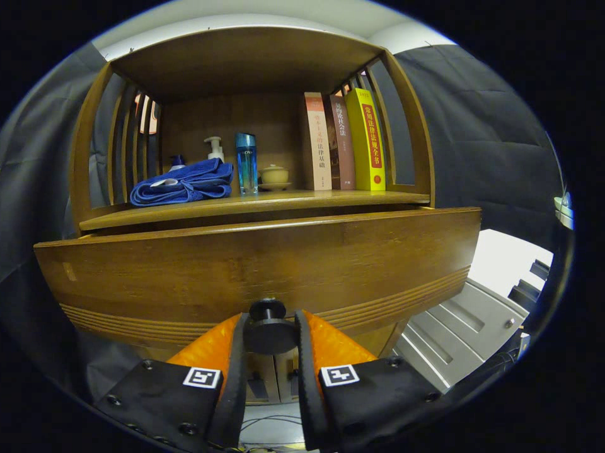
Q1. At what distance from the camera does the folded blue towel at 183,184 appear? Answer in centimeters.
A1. Close to 29.2 cm.

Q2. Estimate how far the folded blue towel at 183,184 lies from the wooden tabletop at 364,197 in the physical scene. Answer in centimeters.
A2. approx 28.0 cm

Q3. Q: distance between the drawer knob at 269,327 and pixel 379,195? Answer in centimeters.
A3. 24.4 cm or so.

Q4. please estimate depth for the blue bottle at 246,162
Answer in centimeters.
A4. About 50.0 cm.

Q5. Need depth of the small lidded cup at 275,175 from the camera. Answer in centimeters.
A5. Around 49.9 cm.

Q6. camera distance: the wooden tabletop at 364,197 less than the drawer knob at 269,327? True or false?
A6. false

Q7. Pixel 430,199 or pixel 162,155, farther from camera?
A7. Pixel 162,155.

